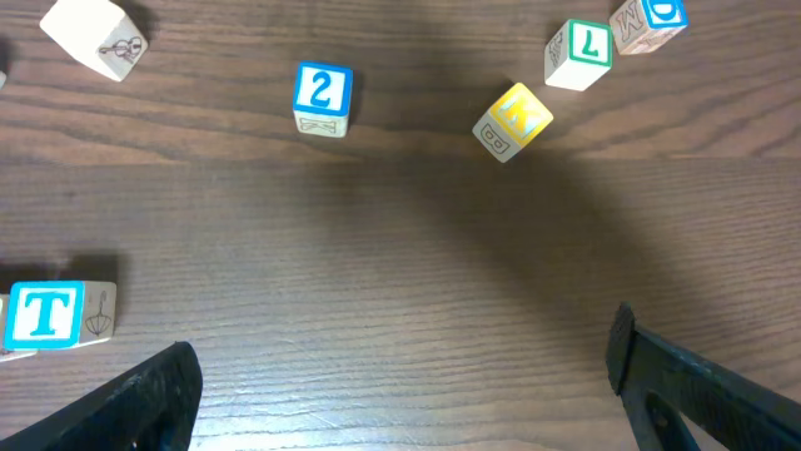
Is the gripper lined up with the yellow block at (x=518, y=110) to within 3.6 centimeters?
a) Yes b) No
b
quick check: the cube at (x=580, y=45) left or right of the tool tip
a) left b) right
b
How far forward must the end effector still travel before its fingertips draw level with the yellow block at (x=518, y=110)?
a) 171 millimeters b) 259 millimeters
a
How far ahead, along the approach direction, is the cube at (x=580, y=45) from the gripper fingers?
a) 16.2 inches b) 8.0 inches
b
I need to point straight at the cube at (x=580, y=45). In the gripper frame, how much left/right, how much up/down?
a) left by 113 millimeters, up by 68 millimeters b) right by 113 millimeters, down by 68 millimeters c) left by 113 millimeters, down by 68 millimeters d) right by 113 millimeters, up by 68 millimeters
d
